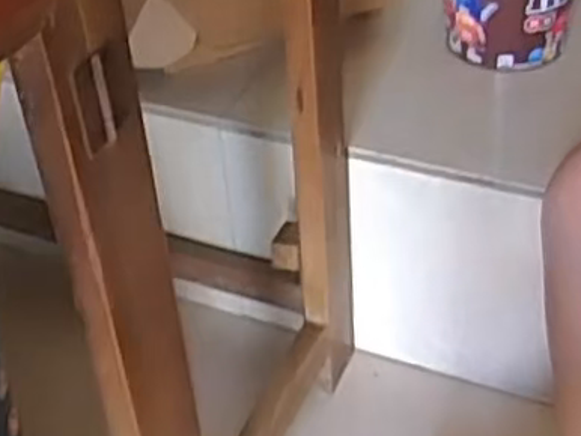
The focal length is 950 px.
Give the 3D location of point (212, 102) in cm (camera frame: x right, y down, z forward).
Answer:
(-7.2, -10.8, 87.9)

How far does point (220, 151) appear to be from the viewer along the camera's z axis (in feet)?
3.110

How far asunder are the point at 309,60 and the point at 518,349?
372 mm

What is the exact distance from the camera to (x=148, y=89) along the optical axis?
0.898 m

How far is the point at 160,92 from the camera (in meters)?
0.895

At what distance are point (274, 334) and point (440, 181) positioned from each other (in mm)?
296

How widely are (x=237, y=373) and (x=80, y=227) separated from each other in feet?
1.861

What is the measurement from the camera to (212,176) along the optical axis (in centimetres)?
96.4

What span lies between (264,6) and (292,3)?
0.230 meters

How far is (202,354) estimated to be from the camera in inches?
41.65

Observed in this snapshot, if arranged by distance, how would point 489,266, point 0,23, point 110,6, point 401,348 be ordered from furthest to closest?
point 401,348, point 489,266, point 110,6, point 0,23

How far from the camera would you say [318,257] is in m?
0.835

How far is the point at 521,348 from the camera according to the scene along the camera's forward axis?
89.1 centimetres

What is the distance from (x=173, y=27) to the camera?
2.834 feet

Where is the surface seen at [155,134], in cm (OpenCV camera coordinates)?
(-13.6, -8.5, 95.5)

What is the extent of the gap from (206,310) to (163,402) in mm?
444

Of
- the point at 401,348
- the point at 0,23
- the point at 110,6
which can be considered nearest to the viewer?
the point at 0,23

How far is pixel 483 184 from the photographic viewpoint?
788mm

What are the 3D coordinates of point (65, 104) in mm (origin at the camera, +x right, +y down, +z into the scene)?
(-102, -52, 430)

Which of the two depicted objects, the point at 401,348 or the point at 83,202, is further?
the point at 401,348

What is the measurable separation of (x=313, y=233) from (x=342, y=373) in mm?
194

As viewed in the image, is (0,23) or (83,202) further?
(83,202)
